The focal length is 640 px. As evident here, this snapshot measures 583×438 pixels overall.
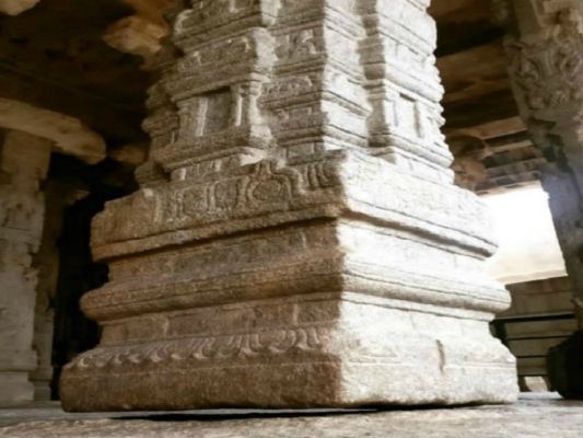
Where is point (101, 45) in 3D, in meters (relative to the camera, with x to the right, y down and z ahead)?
(-1.69, -1.54, 5.64)

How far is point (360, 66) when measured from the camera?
94.3 inches

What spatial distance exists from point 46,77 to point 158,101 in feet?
12.8

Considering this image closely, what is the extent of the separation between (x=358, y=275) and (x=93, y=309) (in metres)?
1.07

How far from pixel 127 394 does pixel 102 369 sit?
0.17m

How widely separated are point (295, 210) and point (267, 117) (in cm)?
53

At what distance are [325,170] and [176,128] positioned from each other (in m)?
0.90

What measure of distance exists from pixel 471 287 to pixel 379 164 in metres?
0.53

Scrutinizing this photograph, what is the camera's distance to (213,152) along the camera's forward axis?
2308mm

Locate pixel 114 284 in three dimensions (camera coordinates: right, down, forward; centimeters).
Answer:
(-64, 23, 229)

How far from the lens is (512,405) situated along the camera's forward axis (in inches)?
92.7

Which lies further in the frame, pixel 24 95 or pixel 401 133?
pixel 24 95

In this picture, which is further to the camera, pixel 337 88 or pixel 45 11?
pixel 45 11

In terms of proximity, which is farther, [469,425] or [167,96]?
[167,96]

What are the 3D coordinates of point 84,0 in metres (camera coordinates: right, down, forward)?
(-1.63, -1.72, 4.99)

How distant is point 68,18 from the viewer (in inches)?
205

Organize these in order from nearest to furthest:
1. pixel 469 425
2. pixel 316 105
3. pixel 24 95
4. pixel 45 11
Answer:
pixel 469 425, pixel 316 105, pixel 45 11, pixel 24 95

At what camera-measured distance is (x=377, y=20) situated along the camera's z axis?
2454mm

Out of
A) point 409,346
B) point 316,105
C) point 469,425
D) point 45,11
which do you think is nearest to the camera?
point 469,425

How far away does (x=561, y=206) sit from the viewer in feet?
13.0

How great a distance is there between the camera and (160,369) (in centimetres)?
194

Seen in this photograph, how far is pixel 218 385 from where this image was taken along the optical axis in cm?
178

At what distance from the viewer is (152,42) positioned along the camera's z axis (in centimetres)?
544
